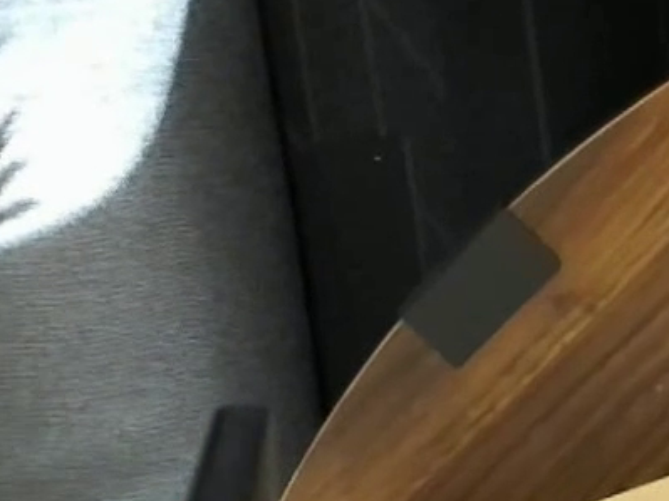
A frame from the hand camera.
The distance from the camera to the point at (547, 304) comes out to 0.398m.
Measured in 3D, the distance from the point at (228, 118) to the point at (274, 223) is 0.127m.
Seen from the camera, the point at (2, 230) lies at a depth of 1.140m.
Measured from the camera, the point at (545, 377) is 0.403m away.
